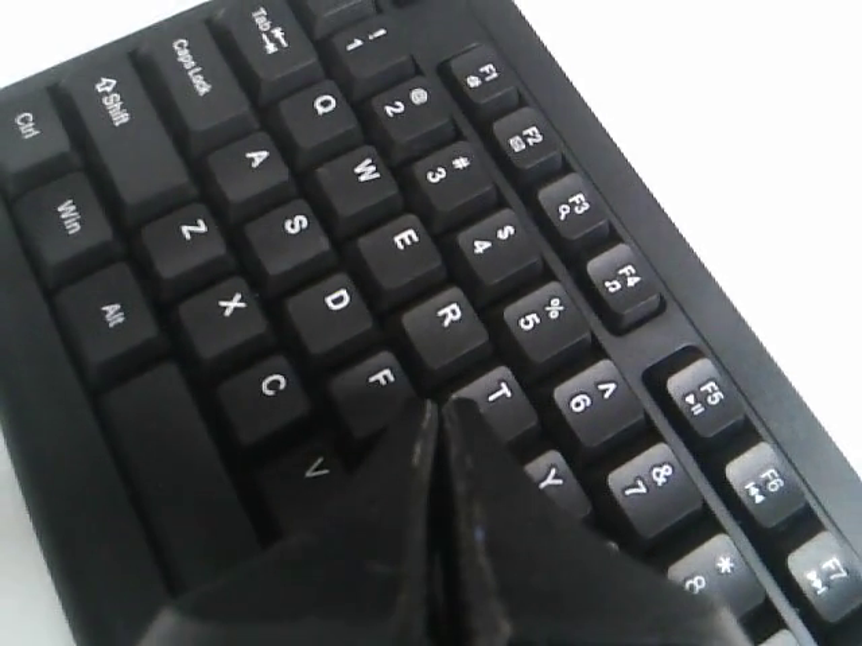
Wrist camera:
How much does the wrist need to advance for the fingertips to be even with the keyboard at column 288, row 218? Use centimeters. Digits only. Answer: 3.8
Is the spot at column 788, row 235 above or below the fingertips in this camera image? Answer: above
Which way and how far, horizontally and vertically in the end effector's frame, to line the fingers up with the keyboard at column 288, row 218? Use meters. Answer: left by 0.031, up by 0.040
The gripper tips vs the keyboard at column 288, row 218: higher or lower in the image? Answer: lower
